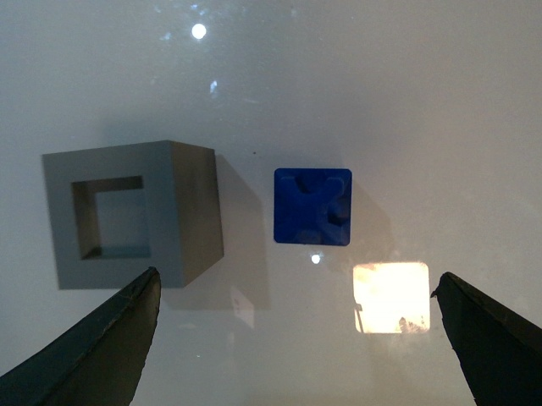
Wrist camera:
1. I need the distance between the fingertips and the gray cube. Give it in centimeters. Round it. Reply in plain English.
16 cm away.
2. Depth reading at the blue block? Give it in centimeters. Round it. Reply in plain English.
Looks like 18 cm.
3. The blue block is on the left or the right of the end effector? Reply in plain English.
It's right for the blue block.
